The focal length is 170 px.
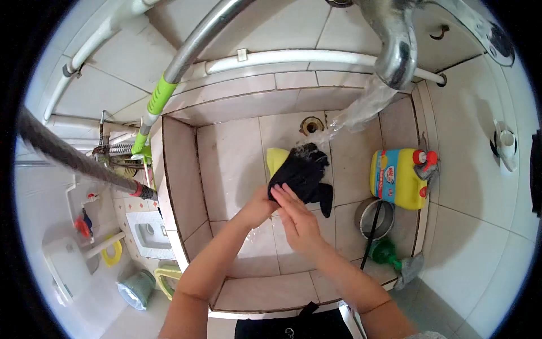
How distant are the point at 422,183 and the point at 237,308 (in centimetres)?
57.1

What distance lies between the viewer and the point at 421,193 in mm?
291

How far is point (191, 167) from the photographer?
17.63 inches

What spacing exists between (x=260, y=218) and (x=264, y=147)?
0.796 ft

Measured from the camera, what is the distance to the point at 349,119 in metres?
0.495

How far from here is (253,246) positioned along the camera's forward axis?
0.761 metres

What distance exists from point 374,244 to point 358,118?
1.344ft

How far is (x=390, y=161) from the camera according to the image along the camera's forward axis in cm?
39.6

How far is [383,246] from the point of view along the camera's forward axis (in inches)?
18.05

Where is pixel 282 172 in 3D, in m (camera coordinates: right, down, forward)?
(0.005, -0.004, 0.340)

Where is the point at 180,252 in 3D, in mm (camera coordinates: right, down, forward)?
(-237, 185, 333)

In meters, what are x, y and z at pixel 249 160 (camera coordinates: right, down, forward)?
(-0.088, -0.040, 0.498)

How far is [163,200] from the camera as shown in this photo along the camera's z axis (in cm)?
32.2

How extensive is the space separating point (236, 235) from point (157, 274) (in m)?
1.273

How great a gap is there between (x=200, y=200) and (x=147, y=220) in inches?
36.19

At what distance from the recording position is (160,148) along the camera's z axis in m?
0.310

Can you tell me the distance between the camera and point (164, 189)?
31.7 centimetres
